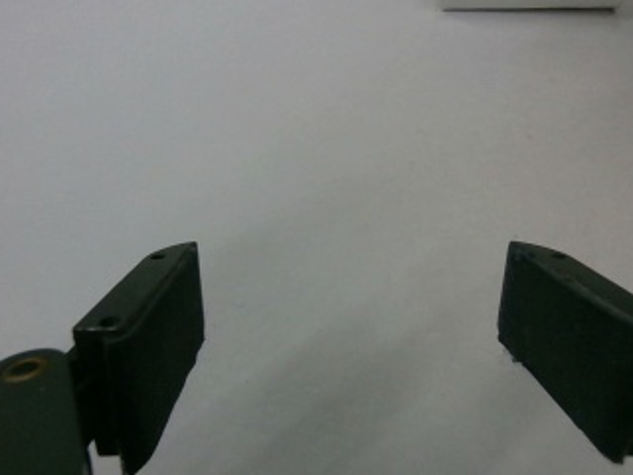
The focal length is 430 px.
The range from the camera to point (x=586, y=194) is 16 centimetres.
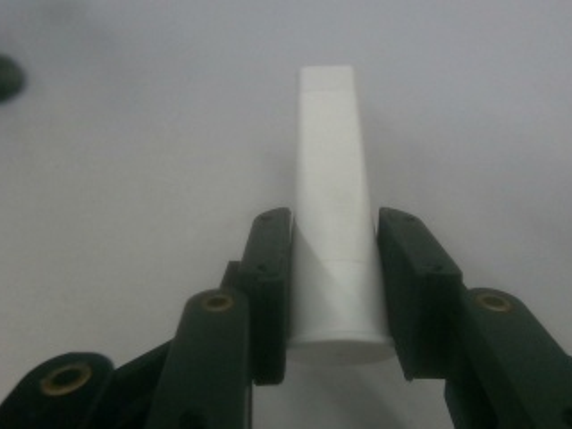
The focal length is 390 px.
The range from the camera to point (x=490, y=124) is 16 centimetres.
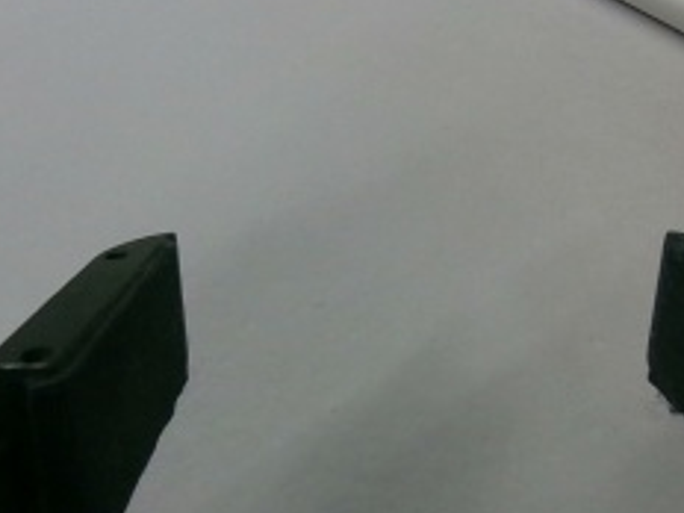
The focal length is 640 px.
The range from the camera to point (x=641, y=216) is 16 centimetres.
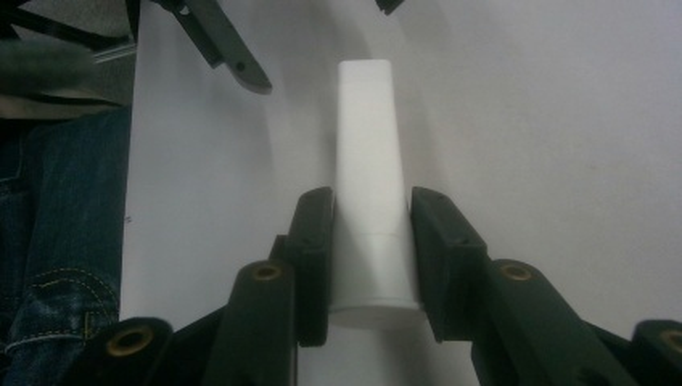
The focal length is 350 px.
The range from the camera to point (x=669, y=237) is 12 centimetres.
